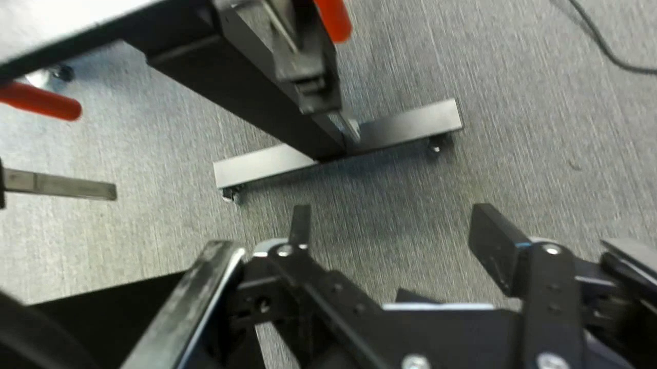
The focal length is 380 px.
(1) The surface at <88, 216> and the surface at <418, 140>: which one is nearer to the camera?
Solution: The surface at <418, 140> is closer.
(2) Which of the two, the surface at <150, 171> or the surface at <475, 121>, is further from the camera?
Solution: The surface at <150, 171> sits farther back.
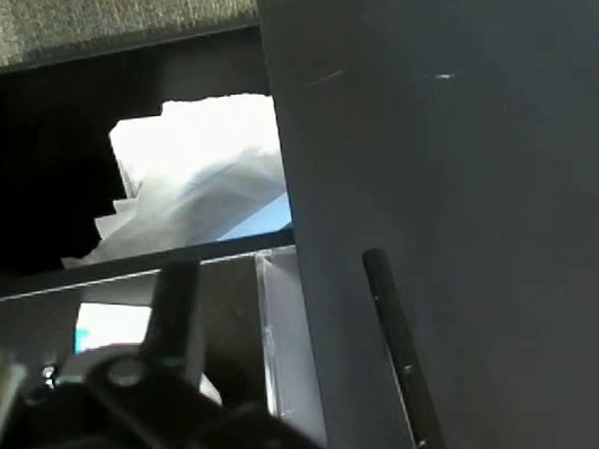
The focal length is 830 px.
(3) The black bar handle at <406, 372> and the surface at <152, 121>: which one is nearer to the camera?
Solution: The black bar handle at <406, 372> is closer.
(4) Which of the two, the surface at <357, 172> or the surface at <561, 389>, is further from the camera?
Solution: The surface at <357, 172> sits farther back.
